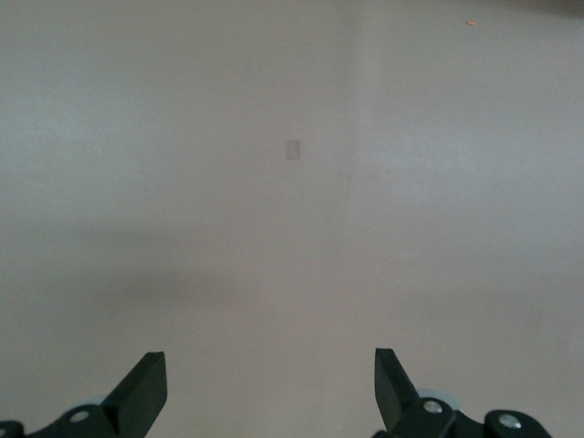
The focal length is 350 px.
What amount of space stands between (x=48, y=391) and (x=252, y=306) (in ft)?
1.18

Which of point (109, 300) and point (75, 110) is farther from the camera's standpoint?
point (109, 300)

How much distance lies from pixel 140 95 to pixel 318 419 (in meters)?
0.60

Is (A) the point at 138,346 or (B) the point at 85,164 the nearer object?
(B) the point at 85,164

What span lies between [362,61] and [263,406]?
0.58 meters

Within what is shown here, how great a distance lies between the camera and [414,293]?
0.58 metres

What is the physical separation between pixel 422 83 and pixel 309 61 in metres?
0.18

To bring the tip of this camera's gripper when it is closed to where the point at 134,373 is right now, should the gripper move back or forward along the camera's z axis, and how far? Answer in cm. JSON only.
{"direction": "back", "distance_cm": 3.3}

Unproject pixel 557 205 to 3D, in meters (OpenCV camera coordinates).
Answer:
(0.435, -0.028, 0.579)

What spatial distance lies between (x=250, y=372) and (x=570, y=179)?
616 millimetres

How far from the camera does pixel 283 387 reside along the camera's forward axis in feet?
1.94

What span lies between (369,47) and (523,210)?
36.2 cm

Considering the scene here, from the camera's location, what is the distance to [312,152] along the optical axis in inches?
21.61

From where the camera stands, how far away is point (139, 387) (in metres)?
0.12

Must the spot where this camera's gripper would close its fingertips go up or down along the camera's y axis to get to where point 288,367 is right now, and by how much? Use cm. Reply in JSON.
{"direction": "down", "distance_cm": 17.8}

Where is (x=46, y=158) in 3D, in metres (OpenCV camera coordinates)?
(-0.375, -0.098, 0.530)

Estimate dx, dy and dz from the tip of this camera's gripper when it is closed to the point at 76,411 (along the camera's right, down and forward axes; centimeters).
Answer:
(-5.4, -0.7, -6.1)

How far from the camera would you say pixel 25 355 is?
561mm

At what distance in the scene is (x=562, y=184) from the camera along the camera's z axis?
575 millimetres

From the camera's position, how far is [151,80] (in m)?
0.53

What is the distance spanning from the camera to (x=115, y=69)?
1.709 feet

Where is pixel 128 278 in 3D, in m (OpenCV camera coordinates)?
(-0.264, 0.088, 0.557)

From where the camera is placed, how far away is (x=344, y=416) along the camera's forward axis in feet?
1.97

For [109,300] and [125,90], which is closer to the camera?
[125,90]

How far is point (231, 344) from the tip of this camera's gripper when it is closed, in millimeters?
445
